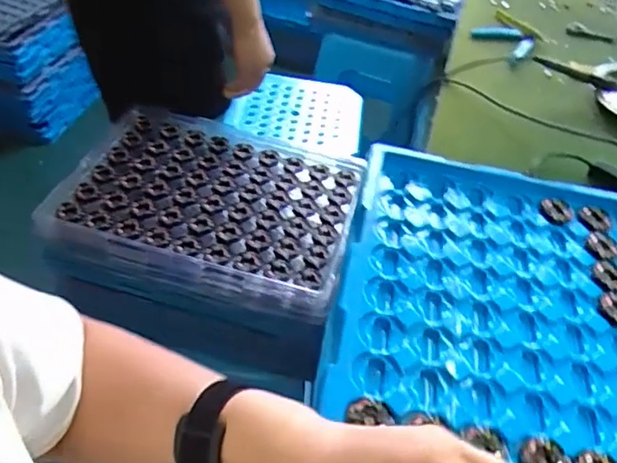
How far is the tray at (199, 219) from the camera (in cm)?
75.8
